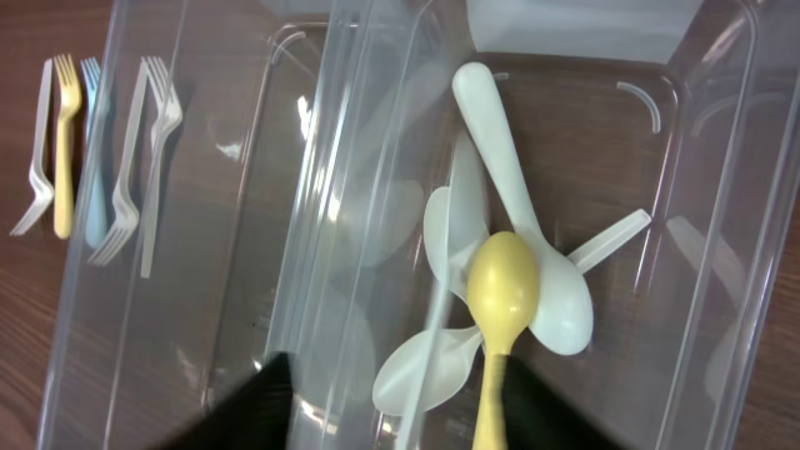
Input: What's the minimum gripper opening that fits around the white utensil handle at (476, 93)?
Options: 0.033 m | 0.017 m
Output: 0.017 m
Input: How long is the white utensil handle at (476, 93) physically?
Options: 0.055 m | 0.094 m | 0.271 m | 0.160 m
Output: 0.094 m
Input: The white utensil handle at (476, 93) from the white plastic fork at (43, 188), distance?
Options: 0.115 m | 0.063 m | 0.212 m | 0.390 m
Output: 0.390 m
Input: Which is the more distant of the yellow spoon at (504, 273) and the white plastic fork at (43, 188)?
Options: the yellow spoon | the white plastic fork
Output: the white plastic fork
